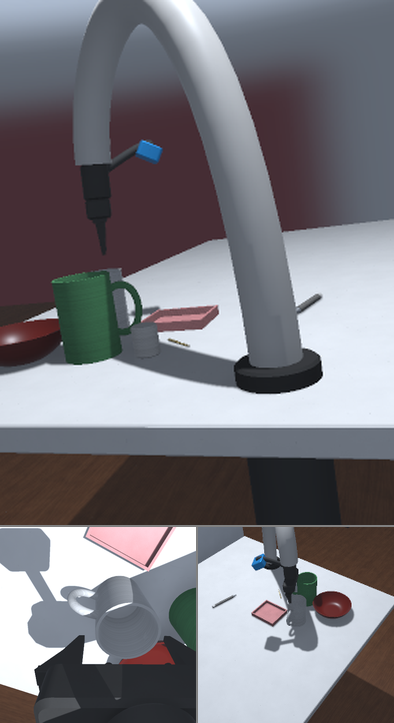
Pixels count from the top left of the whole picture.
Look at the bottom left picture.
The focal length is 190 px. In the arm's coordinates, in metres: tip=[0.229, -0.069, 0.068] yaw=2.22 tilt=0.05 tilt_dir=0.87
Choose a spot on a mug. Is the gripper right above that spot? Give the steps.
Mug: pixel (122, 622)
Spot straight below the gripper: (113, 591)
Error right in the image ≈ 0.016 m
Error up in the image ≈ -0.043 m
Image right, in the arm's axes = (cos(yaw), sin(yaw)) = (cos(2.22), sin(2.22)) = (-0.605, 0.797)
Image up, in the arm's axes = (-sin(yaw), cos(yaw)) = (-0.797, -0.605)
Move = error right × image right + error up × image up = 0.016 × (-0.605, 0.797) + (-0.043) × (-0.797, -0.605) = (0.025, 0.039) m
New position = tip + move = (0.229, -0.069) + (0.025, 0.039) = (0.254, -0.030) m
Length of the move = √(0.025² + 0.039²) = 0.046 m
Lined up (within 0.02 m)? 0.046 ≥ 0.02, so no
